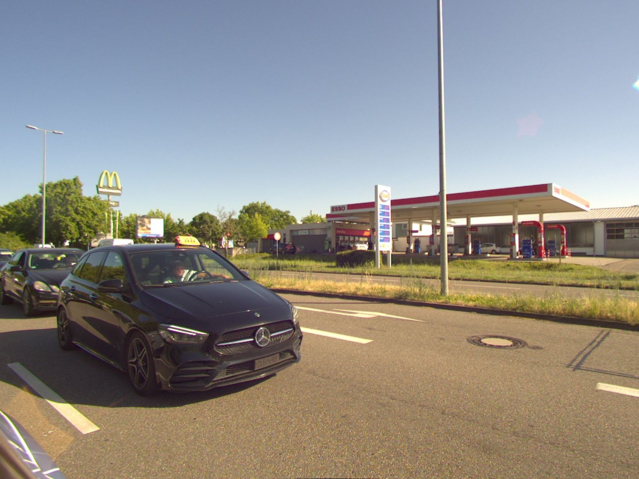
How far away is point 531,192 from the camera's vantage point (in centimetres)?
3109

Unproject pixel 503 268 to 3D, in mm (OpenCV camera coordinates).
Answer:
(13667, 2094, 28993)

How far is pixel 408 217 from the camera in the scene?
1964 inches

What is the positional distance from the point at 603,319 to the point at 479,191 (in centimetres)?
2890

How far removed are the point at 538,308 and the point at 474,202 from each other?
92.8ft

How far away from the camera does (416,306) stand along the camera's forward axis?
9.32 m

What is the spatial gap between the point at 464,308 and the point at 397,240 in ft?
193

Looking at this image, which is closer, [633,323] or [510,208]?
[633,323]

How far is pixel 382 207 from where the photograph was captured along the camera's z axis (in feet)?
103

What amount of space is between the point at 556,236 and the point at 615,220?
38.4 feet

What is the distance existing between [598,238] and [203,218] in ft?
200

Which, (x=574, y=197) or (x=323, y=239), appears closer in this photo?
(x=574, y=197)

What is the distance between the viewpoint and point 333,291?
449 inches

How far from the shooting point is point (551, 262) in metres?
32.8

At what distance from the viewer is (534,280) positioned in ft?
63.1

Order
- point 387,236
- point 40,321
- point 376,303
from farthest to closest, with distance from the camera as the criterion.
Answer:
1. point 387,236
2. point 376,303
3. point 40,321

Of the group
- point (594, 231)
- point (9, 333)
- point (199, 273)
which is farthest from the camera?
point (594, 231)

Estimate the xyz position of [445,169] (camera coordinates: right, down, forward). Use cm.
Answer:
(312, -168, 972)

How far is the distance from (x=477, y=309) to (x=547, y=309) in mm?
1325

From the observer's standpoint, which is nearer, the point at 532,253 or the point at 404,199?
the point at 532,253

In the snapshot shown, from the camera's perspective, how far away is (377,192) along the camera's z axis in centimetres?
3101

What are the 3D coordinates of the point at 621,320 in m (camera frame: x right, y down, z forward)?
(5.28, 1.37, 6.76)

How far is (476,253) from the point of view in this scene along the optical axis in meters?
46.1
